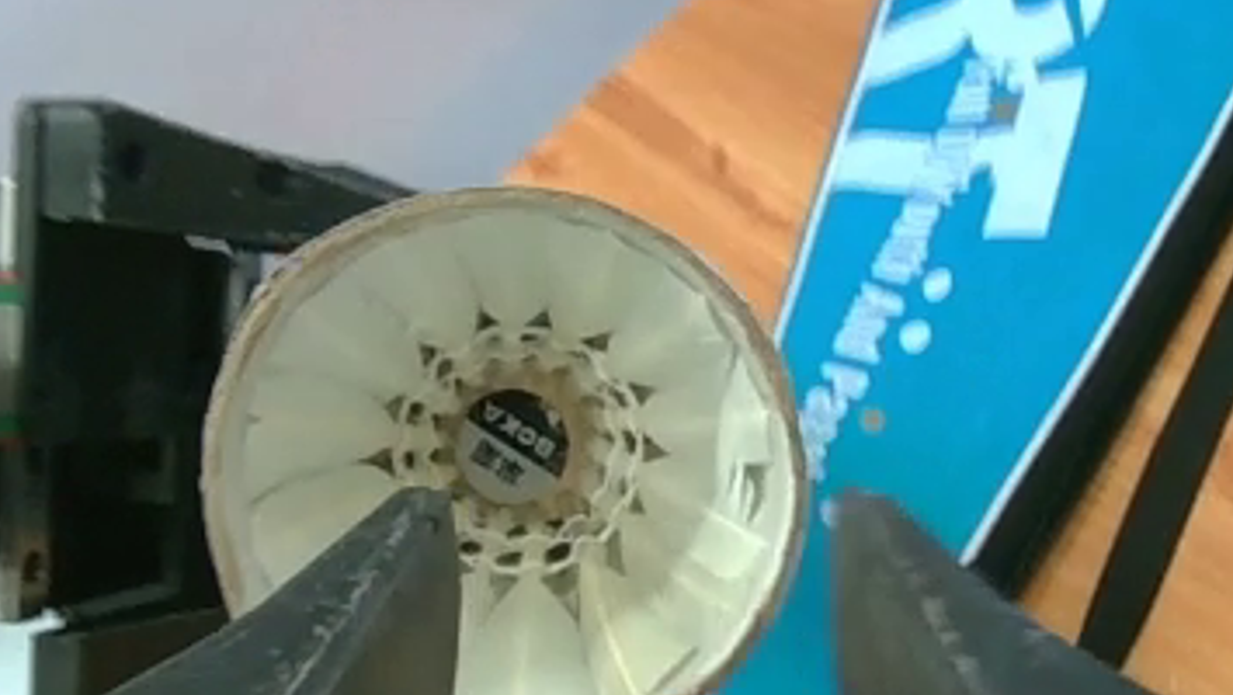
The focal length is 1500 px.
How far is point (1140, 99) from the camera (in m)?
0.570
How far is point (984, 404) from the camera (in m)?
0.524
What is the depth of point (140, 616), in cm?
28.3
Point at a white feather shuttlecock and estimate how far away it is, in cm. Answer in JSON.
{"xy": [494, 352], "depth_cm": 17.5}
